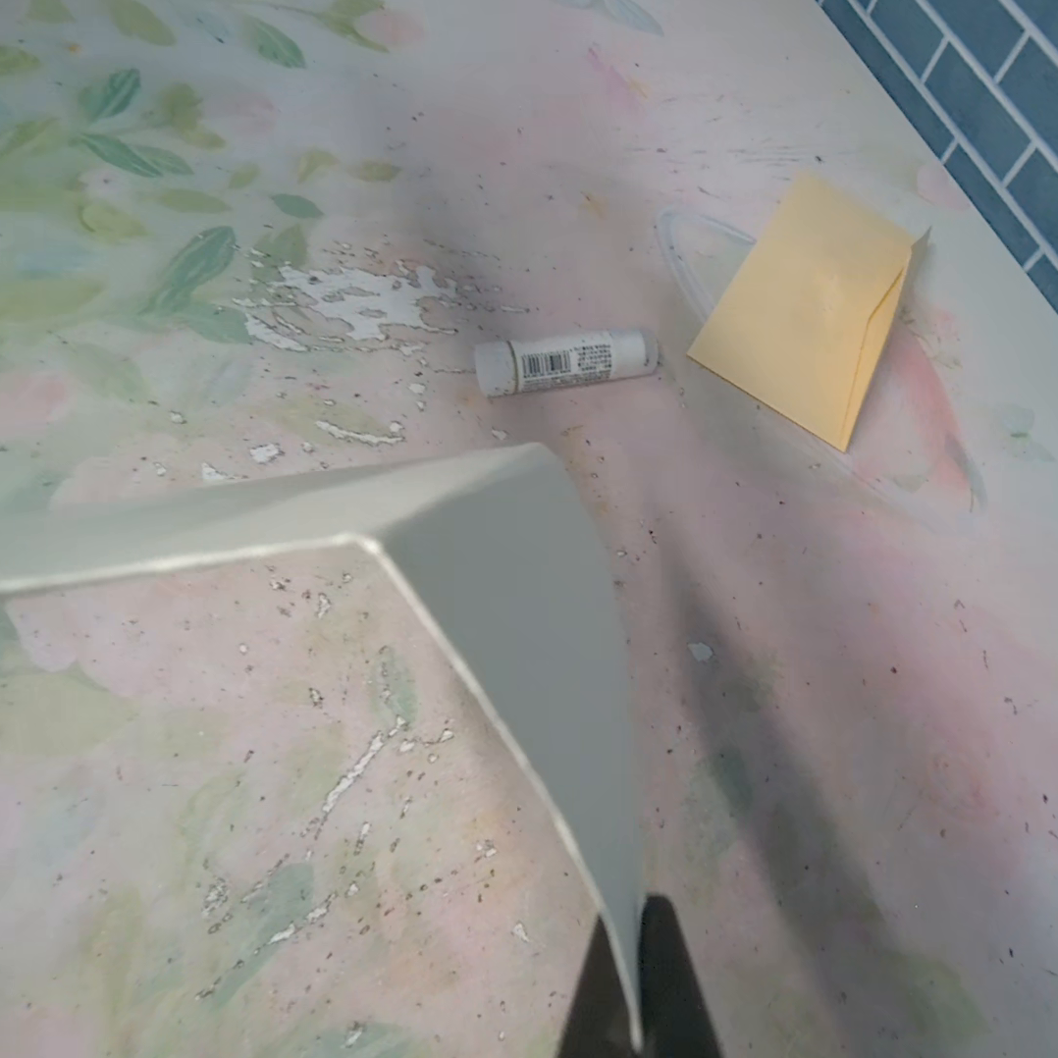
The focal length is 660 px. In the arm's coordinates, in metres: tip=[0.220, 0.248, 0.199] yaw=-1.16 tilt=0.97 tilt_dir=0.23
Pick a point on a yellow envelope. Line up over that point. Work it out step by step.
Yellow envelope: at (801, 321)
Going straight down, the gripper lands at: (494, 929)
Error right in the image: about 0.173 m
Error up in the image: about 0.332 m
Image right, in the arm's axes = (cos(yaw), sin(yaw)) = (cos(-1.16), sin(-1.16)) = (0.399, -0.917)
Image up, in the arm's axes = (-sin(yaw), cos(yaw)) = (0.917, 0.399)
Move = error right * image right + error up * image up = 0.173 * (0.399, -0.917) + 0.332 * (0.917, 0.399) = (0.373, -0.026) m
Target = tip + move = (0.220, 0.248) + (0.373, -0.026) = (0.593, 0.222) m
Length of the move = sqrt(0.373^2 + (-0.026)^2) = 0.374 m
Lined up before moving (within 0.02 m)? 0.374 >= 0.02, so no
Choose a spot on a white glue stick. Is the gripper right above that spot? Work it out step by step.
White glue stick: at (565, 365)
Going straight down, the gripper lands at: (494, 929)
Error right in the image: about 0.014 m
Error up in the image: about 0.246 m
Image right, in the arm's axes = (cos(yaw), sin(yaw)) = (cos(-1.16), sin(-1.16)) = (0.399, -0.917)
Image up, in the arm's axes = (-sin(yaw), cos(yaw)) = (0.917, 0.399)
Move = error right * image right + error up * image up = 0.014 * (0.399, -0.917) + 0.246 * (0.917, 0.399) = (0.231, 0.085) m
Target = tip + move = (0.220, 0.248) + (0.231, 0.085) = (0.451, 0.333) m
Length of the move = sqrt(0.231^2 + 0.085^2) = 0.246 m
Lined up (within 0.02 m)? 0.246 >= 0.02, so no
